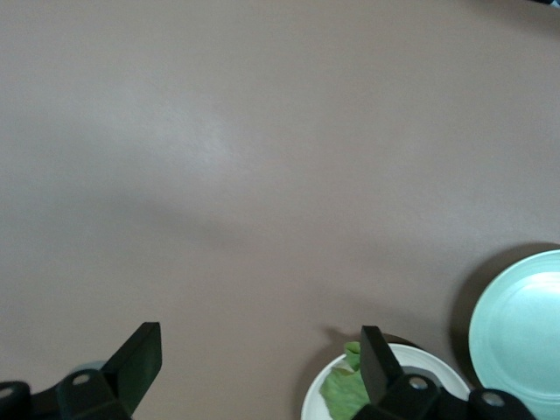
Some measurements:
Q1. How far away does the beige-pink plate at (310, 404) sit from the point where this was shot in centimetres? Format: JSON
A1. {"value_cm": 39.5}

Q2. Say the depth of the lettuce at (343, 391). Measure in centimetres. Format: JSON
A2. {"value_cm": 38.9}

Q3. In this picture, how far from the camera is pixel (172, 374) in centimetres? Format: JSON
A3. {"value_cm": 43.2}

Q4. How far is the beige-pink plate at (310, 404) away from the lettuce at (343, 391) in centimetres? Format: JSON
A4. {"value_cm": 4.2}

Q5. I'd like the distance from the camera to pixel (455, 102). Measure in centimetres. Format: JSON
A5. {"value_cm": 38.0}

